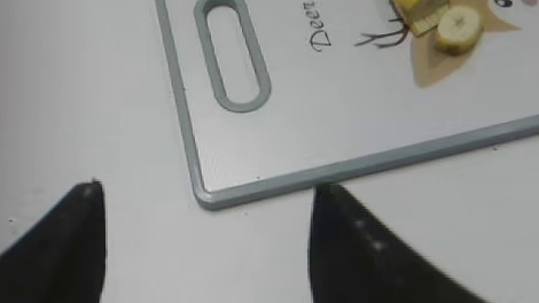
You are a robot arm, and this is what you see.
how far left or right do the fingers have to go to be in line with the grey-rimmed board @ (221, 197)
Right 0.012 m
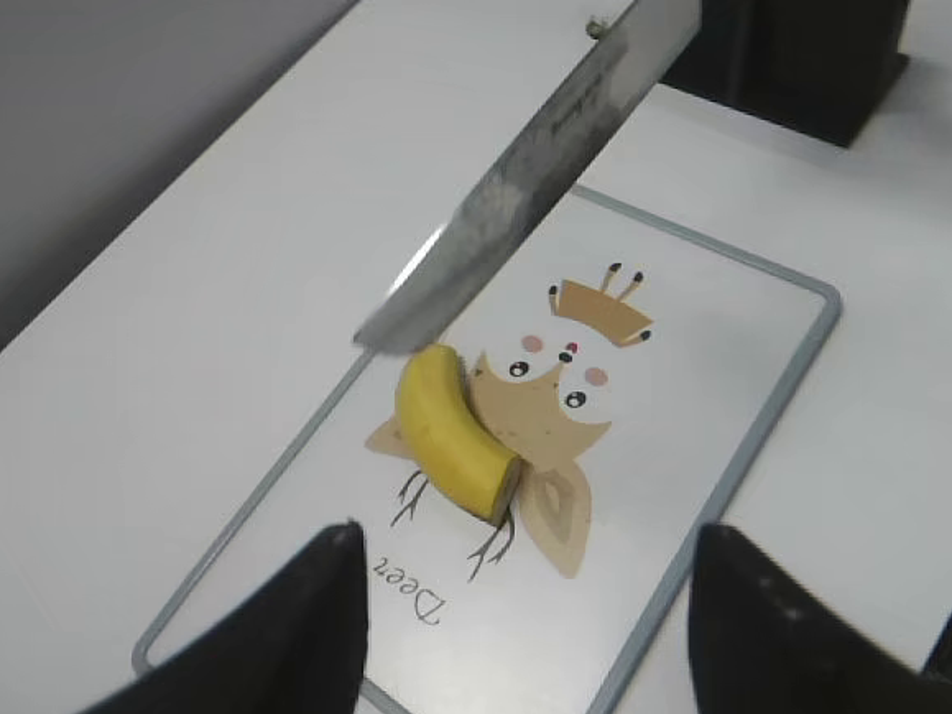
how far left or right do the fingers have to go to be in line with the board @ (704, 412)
Right 0.093 m
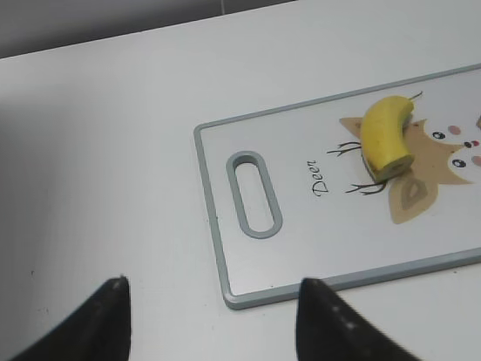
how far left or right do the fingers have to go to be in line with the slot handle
Right 0.043 m
